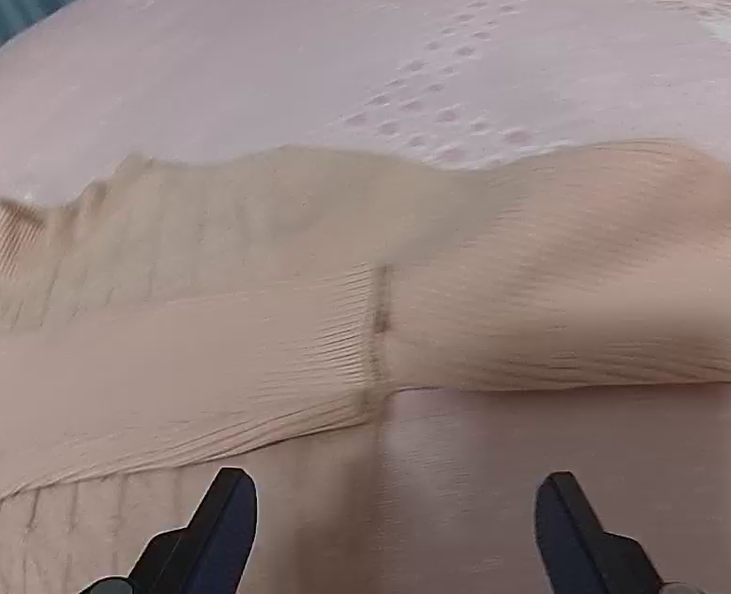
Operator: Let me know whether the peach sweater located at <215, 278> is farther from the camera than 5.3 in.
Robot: yes
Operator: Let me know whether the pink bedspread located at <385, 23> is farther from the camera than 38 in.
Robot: no
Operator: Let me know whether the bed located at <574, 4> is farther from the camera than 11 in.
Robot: yes
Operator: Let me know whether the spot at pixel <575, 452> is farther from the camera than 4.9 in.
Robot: yes
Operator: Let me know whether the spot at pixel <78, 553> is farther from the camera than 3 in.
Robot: yes
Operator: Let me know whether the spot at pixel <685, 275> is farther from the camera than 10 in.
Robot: no
